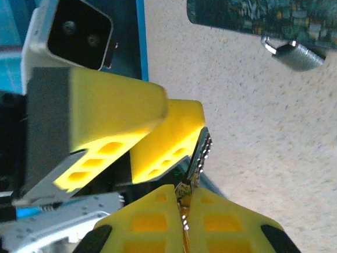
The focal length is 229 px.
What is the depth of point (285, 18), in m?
0.129
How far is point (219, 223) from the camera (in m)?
0.071
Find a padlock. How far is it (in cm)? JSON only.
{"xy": [296, 56], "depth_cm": 18.2}
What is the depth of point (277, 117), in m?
0.244
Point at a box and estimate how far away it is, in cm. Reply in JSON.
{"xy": [275, 2], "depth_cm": 13.3}
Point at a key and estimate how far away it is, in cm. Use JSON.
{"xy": [197, 152], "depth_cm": 9.6}
